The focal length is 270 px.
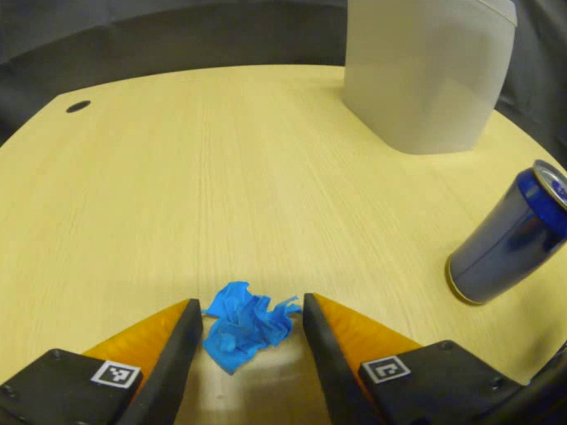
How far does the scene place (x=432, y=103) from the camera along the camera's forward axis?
245 millimetres

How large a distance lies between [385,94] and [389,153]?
0.087m

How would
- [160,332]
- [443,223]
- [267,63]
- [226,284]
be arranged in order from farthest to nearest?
[267,63], [443,223], [226,284], [160,332]

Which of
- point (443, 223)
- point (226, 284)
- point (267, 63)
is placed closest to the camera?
point (226, 284)

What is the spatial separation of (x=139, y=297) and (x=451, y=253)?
0.843 ft

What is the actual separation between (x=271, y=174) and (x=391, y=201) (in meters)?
0.124

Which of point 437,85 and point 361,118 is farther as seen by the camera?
point 361,118

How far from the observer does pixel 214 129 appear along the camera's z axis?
318 mm

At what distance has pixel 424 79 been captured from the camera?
226 millimetres

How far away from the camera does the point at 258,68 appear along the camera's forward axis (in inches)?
20.77

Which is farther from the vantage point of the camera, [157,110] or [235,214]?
[157,110]

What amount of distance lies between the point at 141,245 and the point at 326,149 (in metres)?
0.230

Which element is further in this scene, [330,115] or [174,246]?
[330,115]

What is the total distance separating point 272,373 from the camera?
0.131 m

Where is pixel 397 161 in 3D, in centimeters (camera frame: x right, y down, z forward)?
(14.1, -6.7, 29.6)

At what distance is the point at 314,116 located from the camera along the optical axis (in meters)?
0.361

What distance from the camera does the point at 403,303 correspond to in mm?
171

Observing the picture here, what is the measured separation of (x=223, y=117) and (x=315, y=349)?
33.9 centimetres

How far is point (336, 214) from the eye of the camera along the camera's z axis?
0.228 metres

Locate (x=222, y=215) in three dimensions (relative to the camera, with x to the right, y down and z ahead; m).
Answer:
(-0.051, 0.004, 0.218)

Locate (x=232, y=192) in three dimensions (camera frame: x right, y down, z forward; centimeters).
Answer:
(-4.7, -2.1, 23.9)

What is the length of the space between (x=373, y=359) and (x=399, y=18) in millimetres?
344

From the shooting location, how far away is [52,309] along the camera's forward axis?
13.2cm
